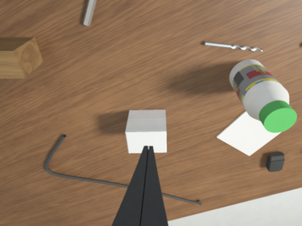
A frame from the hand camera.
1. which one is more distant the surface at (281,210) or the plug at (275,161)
the surface at (281,210)
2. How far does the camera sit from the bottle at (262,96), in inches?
7.9 in
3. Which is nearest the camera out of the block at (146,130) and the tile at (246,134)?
the block
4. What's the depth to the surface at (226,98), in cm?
29.1 cm
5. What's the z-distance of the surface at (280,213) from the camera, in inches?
73.6 in
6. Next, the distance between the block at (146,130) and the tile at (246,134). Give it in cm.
16.7 cm
